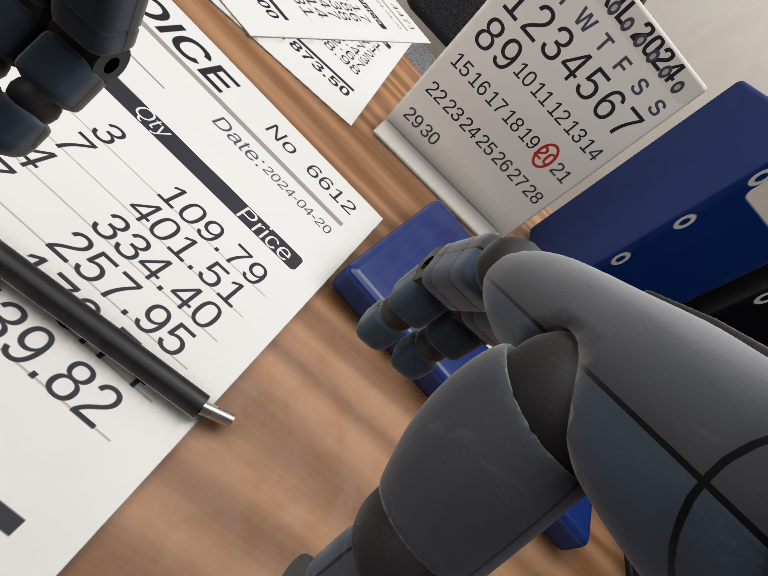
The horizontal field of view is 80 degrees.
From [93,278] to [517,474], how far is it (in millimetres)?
298

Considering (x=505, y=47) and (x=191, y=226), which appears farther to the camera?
(x=505, y=47)

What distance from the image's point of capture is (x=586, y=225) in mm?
672

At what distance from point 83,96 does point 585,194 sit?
2.449ft

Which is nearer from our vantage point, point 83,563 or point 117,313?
point 83,563

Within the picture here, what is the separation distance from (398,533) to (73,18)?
0.163 meters

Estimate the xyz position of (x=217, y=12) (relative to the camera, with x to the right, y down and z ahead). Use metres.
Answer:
(-0.198, -0.328, 0.541)

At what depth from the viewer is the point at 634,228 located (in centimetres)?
56.7

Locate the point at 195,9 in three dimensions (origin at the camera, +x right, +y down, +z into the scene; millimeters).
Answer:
(-214, -316, 514)

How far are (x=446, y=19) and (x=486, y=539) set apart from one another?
179.0 cm

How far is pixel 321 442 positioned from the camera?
13.02 inches

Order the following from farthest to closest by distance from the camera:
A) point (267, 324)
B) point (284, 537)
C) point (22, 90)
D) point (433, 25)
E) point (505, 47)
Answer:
point (433, 25) > point (505, 47) > point (267, 324) > point (284, 537) > point (22, 90)

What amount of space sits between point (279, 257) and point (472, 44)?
394 mm

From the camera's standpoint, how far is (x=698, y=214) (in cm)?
51.6

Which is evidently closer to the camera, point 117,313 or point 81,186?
point 117,313

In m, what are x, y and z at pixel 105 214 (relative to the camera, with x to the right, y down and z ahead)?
(-0.191, -0.050, 0.311)

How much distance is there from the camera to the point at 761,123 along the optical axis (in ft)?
1.692

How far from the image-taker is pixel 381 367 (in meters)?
0.410

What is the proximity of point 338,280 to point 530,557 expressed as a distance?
0.302 meters

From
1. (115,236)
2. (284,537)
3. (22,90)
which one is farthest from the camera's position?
(115,236)

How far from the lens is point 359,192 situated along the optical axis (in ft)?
1.759

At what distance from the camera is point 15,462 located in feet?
0.709

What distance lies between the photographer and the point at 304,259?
1.357 feet
